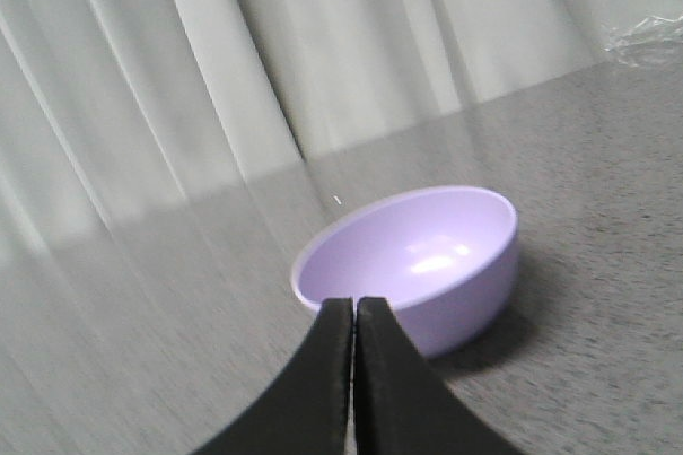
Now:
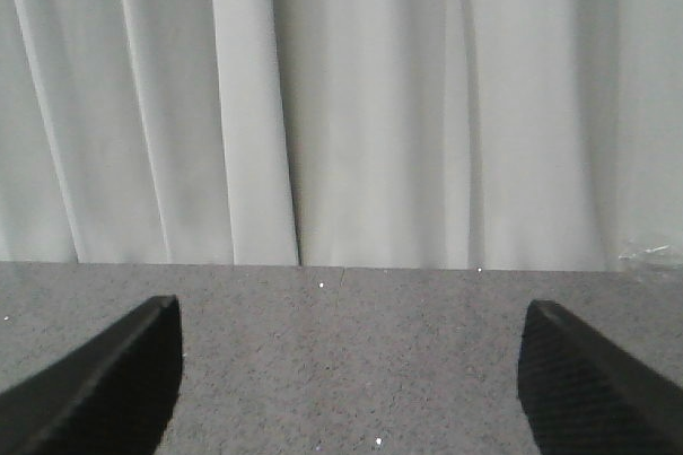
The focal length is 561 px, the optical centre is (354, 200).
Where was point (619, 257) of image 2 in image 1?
[606, 50]
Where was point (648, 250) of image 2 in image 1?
[631, 30]
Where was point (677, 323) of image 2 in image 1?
[673, 67]
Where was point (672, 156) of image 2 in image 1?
out of view
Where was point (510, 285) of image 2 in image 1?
[506, 104]
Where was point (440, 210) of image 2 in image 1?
[418, 61]
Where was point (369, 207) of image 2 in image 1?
[351, 81]
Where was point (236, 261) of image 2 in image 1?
[246, 178]
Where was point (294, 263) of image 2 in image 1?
[297, 159]
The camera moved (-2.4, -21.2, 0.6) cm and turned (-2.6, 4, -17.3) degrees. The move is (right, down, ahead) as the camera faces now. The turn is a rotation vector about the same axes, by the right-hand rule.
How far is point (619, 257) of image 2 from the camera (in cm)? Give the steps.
Same point in image 1: (606, 50)
Lens distortion: small
Without the rotation = (606, 50) rotated by (2.6, -4, 17.3) degrees = (599, 103)
Parallax in y = 103 - 257 = -154 px
Pixels from centre = 103 - 200 = -97 px
Depth = (focal length * move down - pixels from centre * move ahead) / parallax = (561 * (-21.2) - (-97) * 0.6) / (-154) = (-11893.2 - (-58.2)) / (-154) = -11835 / (-154) = 76.9 cm
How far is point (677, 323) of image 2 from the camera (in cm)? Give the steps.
Same point in image 1: (673, 67)
Lens distortion: small
Without the rotation = (673, 67) rotated by (2.6, -4, 17.3) degrees = (653, 138)
Parallax in y = 138 - 323 = -185 px
Pixels from centre = 138 - 200 = -62 px
Depth = (focal length * move down - pixels from centre * move ahead) / parallax = (561 * (-21.2) - (-62) * 0.6) / (-185) = (-11893.2 - (-37.2)) / (-185) = -11856 / (-185) = 64.1 cm
